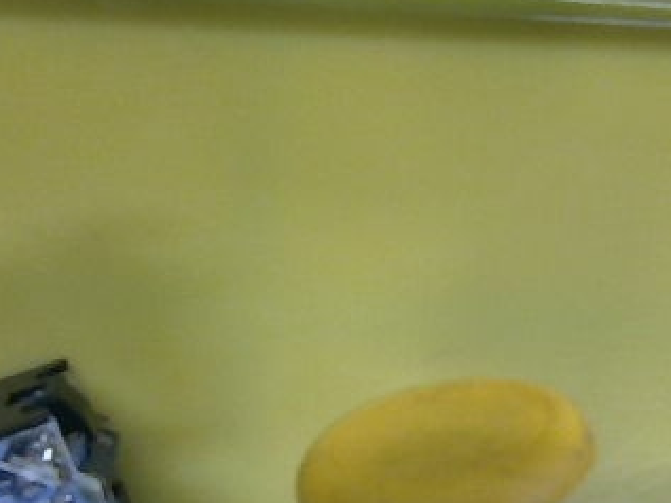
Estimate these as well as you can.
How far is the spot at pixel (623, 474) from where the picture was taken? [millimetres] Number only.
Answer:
198
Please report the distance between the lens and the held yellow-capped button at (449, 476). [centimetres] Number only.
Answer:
14.6
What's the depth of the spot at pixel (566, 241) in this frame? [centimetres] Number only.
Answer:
18.4
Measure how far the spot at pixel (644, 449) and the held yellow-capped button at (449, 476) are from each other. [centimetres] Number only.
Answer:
6.9
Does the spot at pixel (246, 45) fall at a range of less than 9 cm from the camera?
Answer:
no
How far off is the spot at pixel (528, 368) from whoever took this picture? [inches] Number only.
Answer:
7.4
